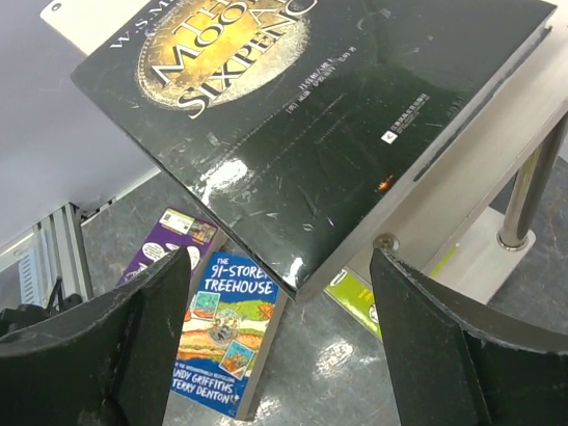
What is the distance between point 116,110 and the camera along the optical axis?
0.21 metres

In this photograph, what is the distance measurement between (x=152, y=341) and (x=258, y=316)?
448mm

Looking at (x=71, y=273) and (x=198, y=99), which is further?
(x=71, y=273)

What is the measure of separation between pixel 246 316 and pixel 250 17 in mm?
415

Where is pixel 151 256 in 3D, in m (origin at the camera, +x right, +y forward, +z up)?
(-0.214, 0.657, -0.069)

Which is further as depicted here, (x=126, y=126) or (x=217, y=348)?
(x=217, y=348)

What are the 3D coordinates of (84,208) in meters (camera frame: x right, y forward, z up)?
(-0.407, 0.827, 0.010)

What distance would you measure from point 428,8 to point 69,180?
77.2 centimetres

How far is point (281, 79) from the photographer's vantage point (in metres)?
0.18

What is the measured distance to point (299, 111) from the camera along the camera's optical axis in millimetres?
170

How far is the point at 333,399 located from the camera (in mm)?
490

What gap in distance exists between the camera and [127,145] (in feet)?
2.57

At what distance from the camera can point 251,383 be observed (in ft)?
1.68

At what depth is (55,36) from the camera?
58.5 cm

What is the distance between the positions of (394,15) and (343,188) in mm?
90

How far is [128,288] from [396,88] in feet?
0.40

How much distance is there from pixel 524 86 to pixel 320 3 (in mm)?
112

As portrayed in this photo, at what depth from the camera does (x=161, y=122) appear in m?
0.20

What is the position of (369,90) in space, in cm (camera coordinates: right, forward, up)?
(3.4, 16.3, 4.9)

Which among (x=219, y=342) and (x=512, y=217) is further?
(x=219, y=342)

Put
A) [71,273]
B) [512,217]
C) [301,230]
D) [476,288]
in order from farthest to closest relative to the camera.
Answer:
[71,273]
[476,288]
[512,217]
[301,230]

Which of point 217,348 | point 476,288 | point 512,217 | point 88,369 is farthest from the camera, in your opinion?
point 217,348

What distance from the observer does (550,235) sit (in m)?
0.49
